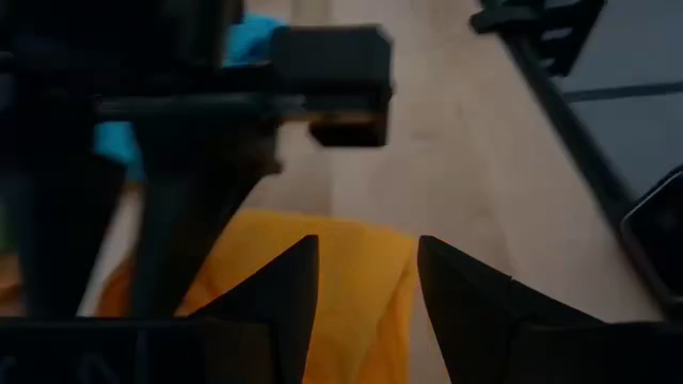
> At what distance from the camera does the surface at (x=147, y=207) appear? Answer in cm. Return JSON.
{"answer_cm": 10.8}
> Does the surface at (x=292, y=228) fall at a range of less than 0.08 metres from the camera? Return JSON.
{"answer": false}
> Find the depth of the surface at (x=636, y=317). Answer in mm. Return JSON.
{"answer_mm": 158}
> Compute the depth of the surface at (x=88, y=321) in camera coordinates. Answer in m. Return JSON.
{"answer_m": 0.034}
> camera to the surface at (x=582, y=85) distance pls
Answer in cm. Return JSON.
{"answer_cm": 139.2}
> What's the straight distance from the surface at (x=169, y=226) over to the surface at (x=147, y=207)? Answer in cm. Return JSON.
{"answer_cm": 0.9}
